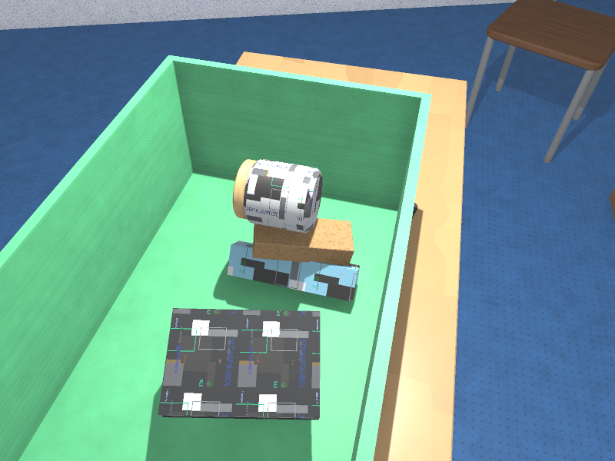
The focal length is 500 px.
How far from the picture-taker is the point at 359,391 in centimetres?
63.8

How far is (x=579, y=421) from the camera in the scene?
1379 mm

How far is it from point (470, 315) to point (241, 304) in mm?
1088

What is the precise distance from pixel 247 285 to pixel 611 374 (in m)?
1.27

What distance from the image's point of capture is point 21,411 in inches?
22.36

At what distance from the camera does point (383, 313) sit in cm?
46.3

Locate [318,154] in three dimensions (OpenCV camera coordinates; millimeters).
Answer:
(18, -124, 818)

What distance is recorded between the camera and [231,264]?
2.385ft

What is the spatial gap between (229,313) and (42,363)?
0.23m

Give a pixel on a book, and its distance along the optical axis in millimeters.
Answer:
(242, 365), 548 millimeters

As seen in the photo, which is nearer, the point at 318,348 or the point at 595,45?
the point at 318,348

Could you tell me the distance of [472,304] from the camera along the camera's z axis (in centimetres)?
162.8

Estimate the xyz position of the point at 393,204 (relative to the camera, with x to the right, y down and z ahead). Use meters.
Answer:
(0.149, -0.044, 0.858)

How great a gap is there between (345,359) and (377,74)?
28.19 inches

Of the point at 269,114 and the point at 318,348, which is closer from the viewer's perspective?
the point at 318,348

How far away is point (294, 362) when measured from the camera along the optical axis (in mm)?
551

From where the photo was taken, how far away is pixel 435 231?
2.703 ft

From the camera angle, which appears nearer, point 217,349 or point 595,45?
point 217,349

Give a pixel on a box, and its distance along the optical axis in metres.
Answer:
(294,273), 0.711 metres

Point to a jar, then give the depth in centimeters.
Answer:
(277, 194), 62.1 centimeters
